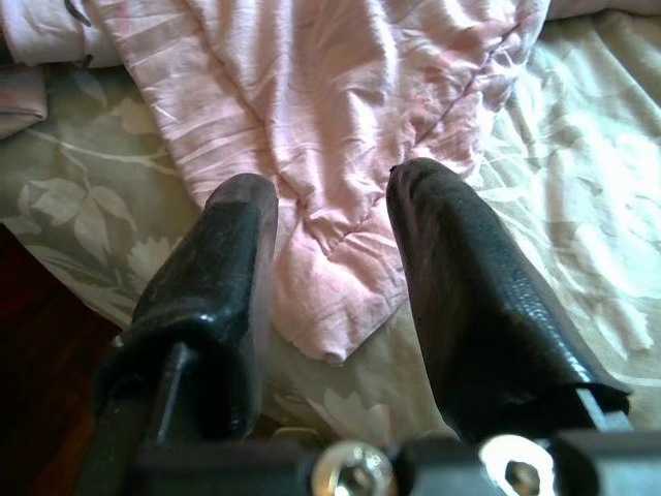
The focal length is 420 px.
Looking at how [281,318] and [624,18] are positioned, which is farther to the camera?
[624,18]

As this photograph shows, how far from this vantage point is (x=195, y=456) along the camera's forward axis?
49 millimetres

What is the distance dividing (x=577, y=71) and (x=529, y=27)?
0.07 meters

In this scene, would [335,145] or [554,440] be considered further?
[335,145]

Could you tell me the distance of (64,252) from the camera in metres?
0.32

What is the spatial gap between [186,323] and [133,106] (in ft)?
0.81

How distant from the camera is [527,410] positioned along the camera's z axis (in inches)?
2.66

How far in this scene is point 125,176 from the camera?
0.850ft

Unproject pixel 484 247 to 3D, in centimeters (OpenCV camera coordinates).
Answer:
(2.4, 0.0, 6.2)

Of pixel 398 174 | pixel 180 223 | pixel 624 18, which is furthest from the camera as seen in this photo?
pixel 624 18

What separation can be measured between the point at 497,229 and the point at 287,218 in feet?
0.54

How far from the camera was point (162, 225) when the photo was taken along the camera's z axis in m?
0.25

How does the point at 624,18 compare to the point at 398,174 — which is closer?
the point at 398,174

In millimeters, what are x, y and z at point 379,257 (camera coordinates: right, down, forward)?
(27, 7, 209)

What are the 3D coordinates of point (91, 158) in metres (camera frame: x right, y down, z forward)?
(-0.152, -0.056, 0.266)

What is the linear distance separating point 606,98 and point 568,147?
5.7 cm

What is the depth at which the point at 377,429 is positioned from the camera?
0.24 metres

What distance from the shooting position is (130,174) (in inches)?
10.15

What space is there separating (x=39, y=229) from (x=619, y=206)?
0.40 meters

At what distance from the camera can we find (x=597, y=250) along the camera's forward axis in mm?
229

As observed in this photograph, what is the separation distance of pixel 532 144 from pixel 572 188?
3.8cm

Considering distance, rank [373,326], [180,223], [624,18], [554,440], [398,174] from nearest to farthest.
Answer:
1. [554,440]
2. [398,174]
3. [373,326]
4. [180,223]
5. [624,18]

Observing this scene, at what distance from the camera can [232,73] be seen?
0.24 meters
